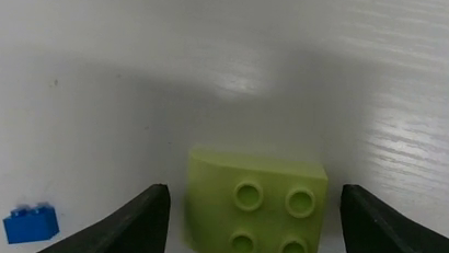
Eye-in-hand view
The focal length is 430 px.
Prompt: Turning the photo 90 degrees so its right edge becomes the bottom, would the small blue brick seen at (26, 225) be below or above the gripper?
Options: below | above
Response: above

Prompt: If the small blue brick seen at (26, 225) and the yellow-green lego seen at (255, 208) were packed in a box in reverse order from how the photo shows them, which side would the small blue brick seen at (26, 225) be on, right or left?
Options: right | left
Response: right

